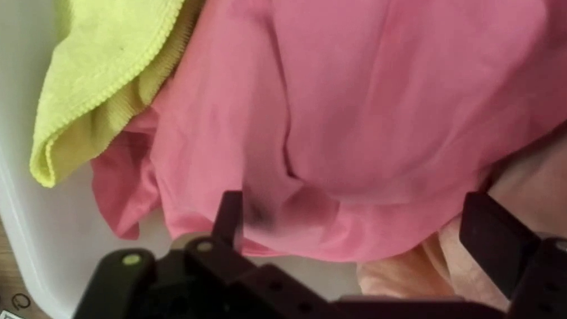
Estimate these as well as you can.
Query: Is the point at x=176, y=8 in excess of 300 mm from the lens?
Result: no
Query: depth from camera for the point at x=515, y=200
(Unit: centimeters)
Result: 15.5 cm
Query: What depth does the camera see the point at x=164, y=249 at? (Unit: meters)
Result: 0.267 m
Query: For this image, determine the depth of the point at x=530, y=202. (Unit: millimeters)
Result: 152 mm
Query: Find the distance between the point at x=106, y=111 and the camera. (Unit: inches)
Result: 7.9 in
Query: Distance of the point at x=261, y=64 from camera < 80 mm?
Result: no
